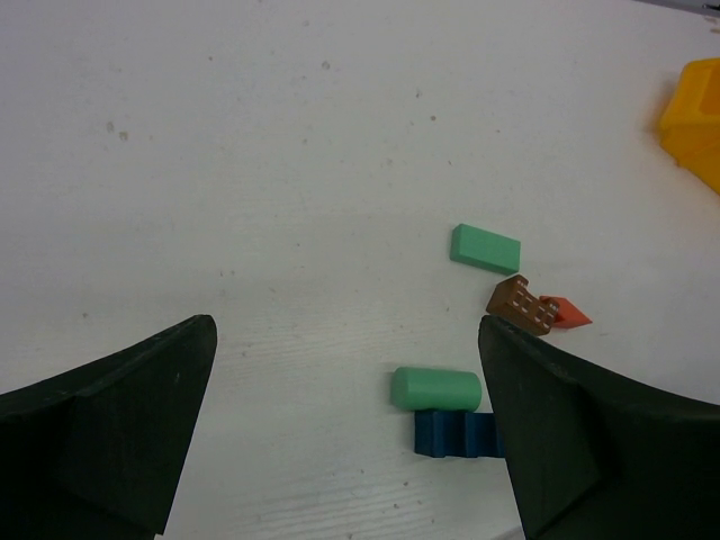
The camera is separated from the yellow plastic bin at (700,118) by 456 mm.
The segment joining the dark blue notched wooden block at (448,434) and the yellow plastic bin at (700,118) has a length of 431 mm.
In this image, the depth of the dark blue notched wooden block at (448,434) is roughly 299 mm.
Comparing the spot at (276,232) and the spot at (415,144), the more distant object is the spot at (415,144).
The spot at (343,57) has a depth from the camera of 395 mm.
